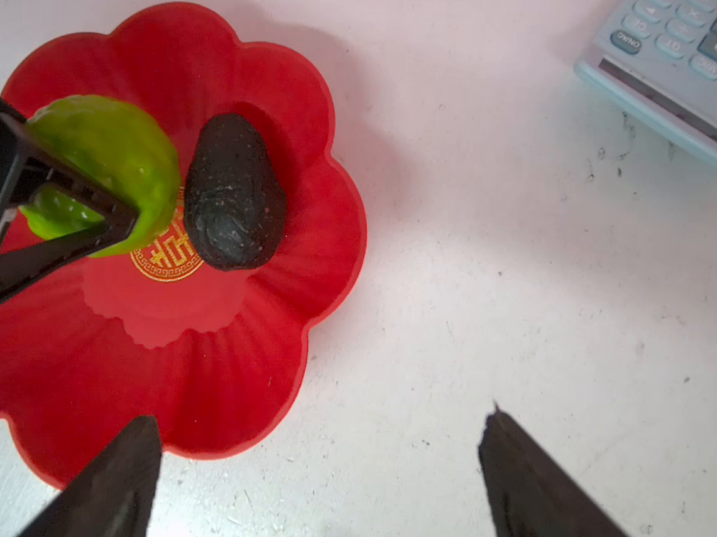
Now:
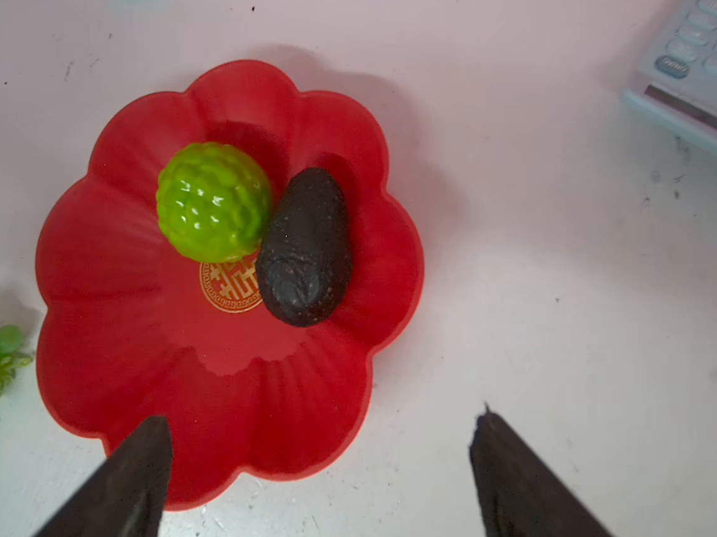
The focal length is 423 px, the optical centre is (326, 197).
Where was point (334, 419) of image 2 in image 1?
[267, 395]
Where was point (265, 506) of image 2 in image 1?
[195, 481]
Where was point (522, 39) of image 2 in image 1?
[482, 3]
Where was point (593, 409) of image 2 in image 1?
[526, 381]
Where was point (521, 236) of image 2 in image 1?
[468, 208]
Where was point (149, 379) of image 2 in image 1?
[68, 352]
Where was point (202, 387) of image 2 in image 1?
[127, 360]
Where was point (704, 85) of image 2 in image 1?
[654, 62]
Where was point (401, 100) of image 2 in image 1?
[354, 60]
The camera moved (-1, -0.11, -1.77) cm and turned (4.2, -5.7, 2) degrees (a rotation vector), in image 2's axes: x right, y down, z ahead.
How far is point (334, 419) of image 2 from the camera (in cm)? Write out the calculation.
Match in image 1: (267, 395)
Lens distortion: small, but non-square pixels can throw off triangulation
Estimated depth ≈ 22.8 cm
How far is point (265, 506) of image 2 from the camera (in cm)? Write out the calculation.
Match in image 1: (195, 481)
Lens distortion: small, but non-square pixels can throw off triangulation
Estimated depth ≈ 25.8 cm
